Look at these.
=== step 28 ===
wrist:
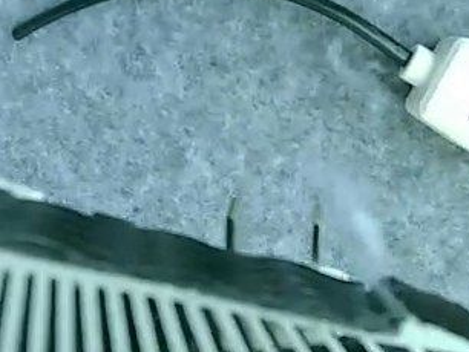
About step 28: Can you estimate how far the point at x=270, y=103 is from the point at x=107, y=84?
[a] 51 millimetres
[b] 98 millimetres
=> a
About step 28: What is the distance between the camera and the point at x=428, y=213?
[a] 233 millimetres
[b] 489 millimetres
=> a
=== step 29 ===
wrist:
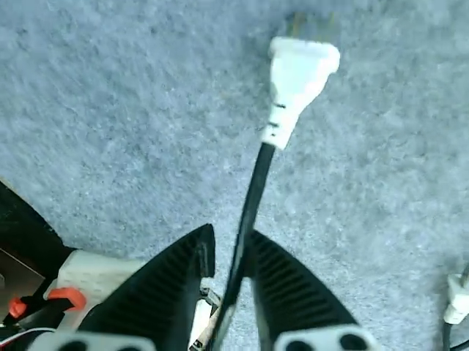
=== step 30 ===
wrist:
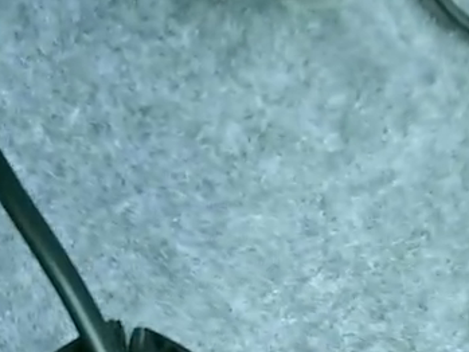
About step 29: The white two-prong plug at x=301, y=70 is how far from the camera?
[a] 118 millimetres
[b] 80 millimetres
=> a
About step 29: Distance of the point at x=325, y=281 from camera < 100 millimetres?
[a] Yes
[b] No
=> b
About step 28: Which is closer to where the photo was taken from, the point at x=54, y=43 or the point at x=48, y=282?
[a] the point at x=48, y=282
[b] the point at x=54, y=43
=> a
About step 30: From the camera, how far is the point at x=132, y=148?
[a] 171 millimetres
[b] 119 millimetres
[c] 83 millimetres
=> a
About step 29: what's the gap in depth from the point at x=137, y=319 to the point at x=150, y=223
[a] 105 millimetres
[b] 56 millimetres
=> a
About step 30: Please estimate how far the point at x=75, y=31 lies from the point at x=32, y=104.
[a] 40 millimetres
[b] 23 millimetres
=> b
